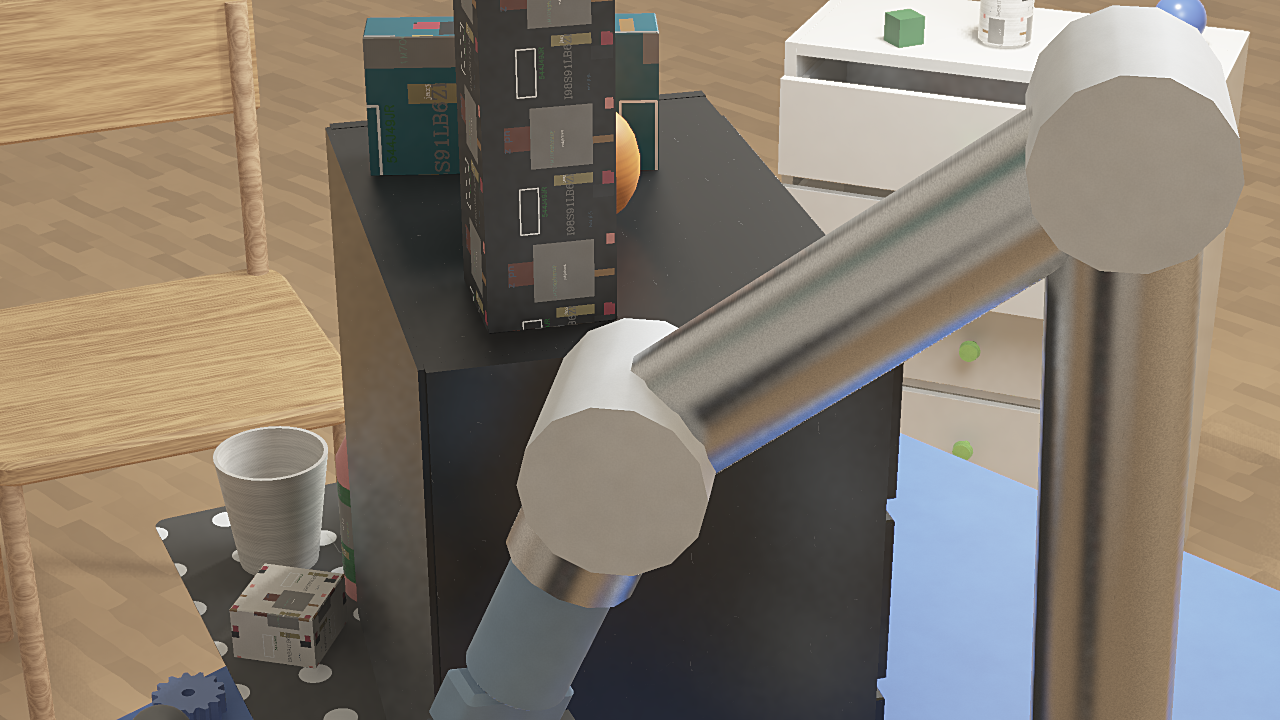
- the box @ (x=289, y=615) camera depth: 1.52 m
- depth to the cup @ (x=274, y=504): 1.60 m
- distance from the box @ (x=289, y=615) to the cup @ (x=274, y=504): 0.11 m
- the gear @ (x=193, y=696) depth value: 1.48 m
- the point at (x=310, y=444) depth estimate: 1.65 m
- the point at (x=991, y=121) range from camera: 2.67 m
